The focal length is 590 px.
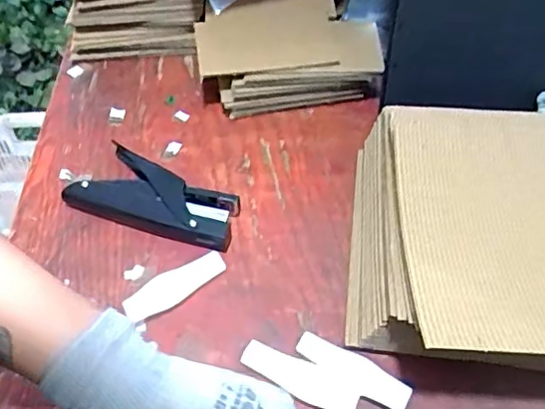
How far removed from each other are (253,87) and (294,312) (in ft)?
0.775

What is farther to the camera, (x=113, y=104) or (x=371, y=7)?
(x=371, y=7)

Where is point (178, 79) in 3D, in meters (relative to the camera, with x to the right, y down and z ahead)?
(-0.105, -0.141, 0.668)

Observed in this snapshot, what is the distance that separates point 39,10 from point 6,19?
0.370 feet

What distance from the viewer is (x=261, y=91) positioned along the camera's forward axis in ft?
1.966

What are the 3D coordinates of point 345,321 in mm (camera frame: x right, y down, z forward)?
(58, 94, 476)

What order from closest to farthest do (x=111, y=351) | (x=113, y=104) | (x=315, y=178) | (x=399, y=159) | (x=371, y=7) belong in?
(x=111, y=351) < (x=399, y=159) < (x=315, y=178) < (x=113, y=104) < (x=371, y=7)

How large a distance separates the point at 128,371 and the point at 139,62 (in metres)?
0.463

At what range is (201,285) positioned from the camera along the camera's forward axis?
0.508 meters

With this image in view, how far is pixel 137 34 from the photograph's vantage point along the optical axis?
666mm

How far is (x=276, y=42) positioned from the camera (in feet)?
2.135

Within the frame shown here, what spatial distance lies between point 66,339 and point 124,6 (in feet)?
1.545

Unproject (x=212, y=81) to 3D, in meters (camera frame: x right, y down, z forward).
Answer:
(-0.062, -0.129, 0.620)

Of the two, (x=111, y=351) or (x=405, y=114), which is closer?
(x=111, y=351)

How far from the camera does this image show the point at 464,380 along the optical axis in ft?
1.502

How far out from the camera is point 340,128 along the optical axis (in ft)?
2.055

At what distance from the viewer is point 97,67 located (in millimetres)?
676

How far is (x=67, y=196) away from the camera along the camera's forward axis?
0.542m

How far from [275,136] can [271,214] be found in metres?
0.101

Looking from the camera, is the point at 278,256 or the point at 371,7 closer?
the point at 278,256

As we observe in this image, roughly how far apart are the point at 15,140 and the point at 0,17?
79.8 centimetres

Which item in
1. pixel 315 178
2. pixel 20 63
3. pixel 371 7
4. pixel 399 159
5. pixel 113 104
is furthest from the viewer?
pixel 20 63

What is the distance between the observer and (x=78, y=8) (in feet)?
2.170
